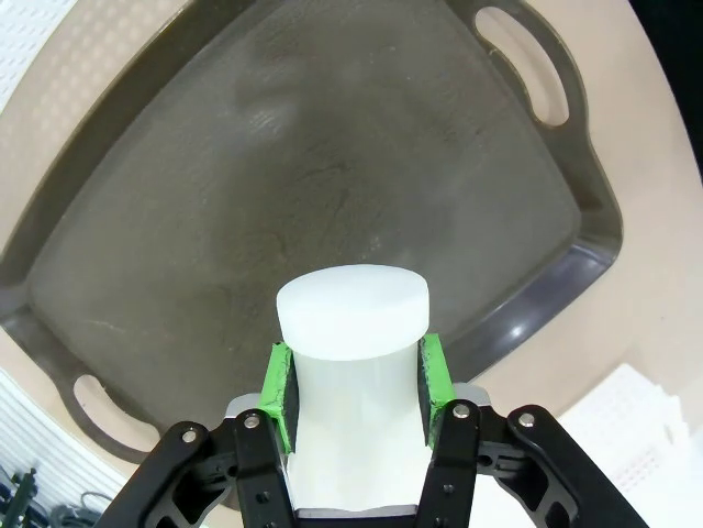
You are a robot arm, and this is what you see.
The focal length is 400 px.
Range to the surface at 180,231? 0.226 metres.
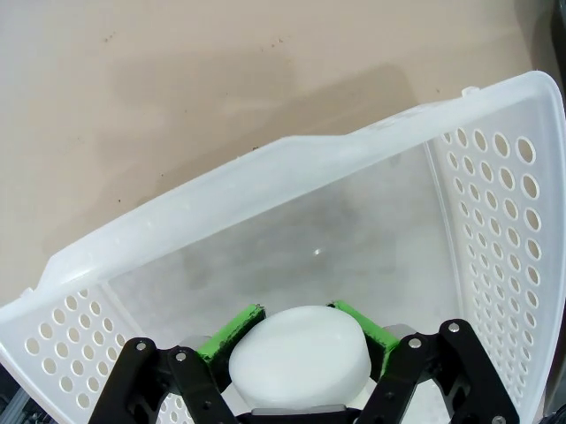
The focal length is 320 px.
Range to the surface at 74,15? 0.104 metres.
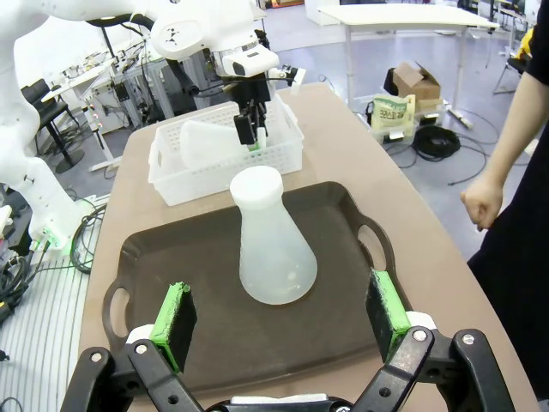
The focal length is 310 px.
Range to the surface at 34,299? 0.640 metres.
